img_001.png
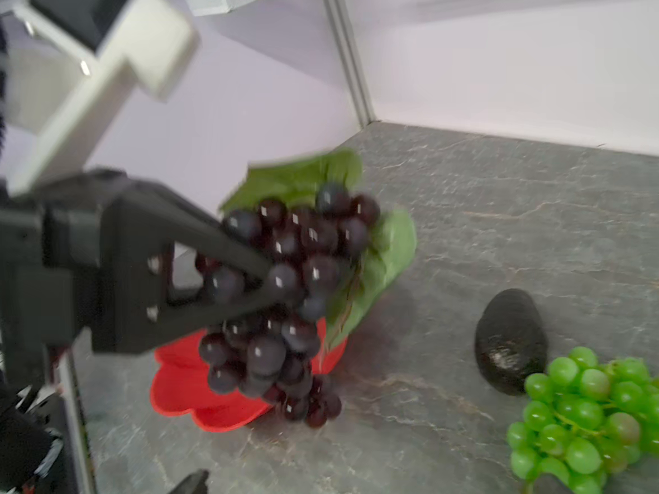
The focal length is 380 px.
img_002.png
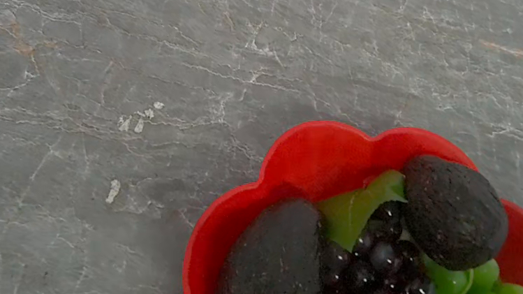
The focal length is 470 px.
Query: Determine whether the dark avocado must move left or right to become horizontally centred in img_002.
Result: Left
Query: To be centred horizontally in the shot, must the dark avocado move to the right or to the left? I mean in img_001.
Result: Left
